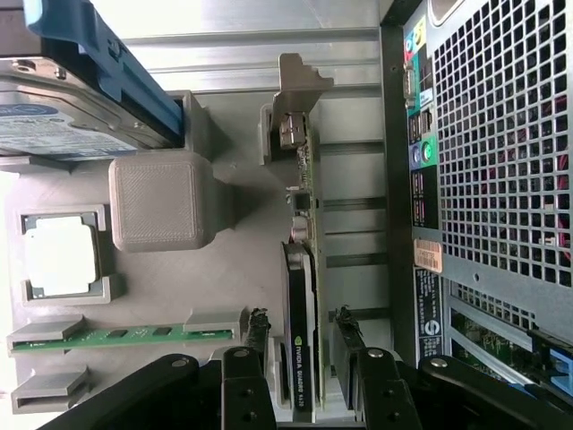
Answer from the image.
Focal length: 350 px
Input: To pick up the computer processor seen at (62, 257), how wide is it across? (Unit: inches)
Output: Probably around 1.7 in.
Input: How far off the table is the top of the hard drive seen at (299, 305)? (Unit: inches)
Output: It reaches 3.1 in.
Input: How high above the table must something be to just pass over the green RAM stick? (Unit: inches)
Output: It reaches 1.1 in.
